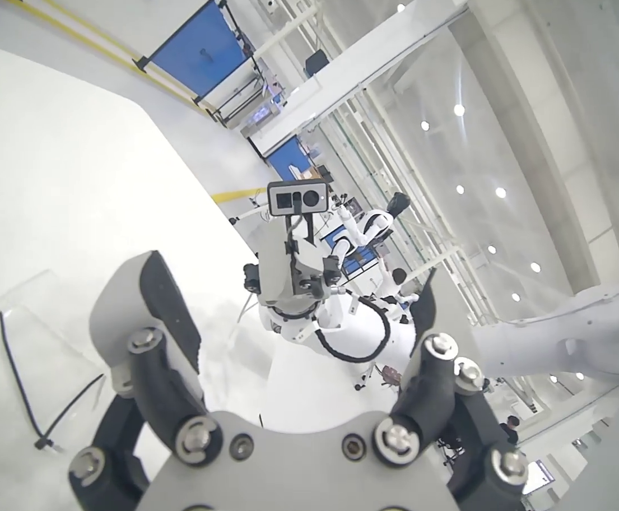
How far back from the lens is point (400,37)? 344 cm
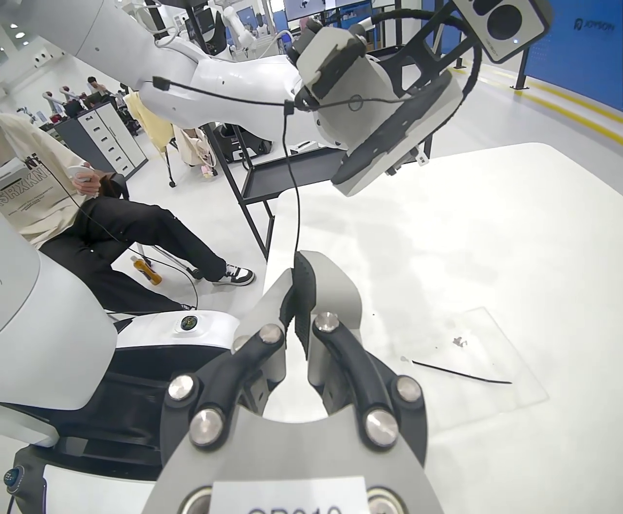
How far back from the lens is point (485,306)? 27 cm
